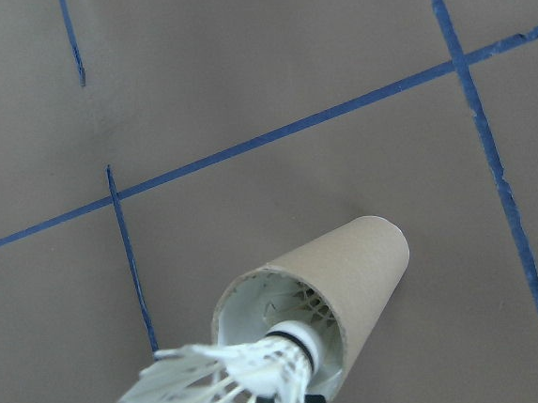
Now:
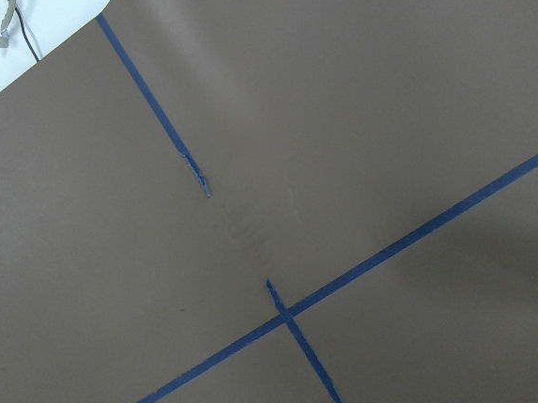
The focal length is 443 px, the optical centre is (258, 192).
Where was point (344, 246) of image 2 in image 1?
[166, 152]
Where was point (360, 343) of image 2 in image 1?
[159, 234]
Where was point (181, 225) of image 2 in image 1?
[61, 105]
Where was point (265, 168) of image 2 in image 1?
[126, 70]
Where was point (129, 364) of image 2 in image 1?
[10, 206]
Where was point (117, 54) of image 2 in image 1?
out of view
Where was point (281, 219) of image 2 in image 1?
[128, 117]
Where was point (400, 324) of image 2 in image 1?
[190, 227]
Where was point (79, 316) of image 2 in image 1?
out of view
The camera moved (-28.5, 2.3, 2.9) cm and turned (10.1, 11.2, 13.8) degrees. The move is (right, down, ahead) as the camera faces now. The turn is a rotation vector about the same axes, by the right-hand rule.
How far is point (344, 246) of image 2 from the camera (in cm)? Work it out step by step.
Same point in image 1: (166, 152)
Lens distortion: small
Corrected for the turn = (166, 152) rotated by (-10.1, -11.2, -13.8) degrees = (73, 265)
Shift in x = 73 - 344 = -271 px
Pixels from centre = 73 - 258 = -185 px
Depth = (focal length * move right - pixels from centre * move ahead) / shift = (443 * (-28.5) - (-185) * 2.9) / (-271) = (-12625.5 - (-536.5)) / (-271) = -12089 / (-271) = 44.6 cm
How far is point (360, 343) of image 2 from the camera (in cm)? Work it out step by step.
Same point in image 1: (159, 234)
Lens distortion: small
Corrected for the turn = (159, 234) rotated by (-10.1, -11.2, -13.8) degrees = (82, 356)
Shift in x = 82 - 360 = -278 px
Pixels from centre = 82 - 258 = -176 px
Depth = (focal length * move right - pixels from centre * move ahead) / shift = (443 * (-28.5) - (-176) * 2.9) / (-278) = (-12625.5 - (-510.4)) / (-278) = -12115.1 / (-278) = 43.6 cm
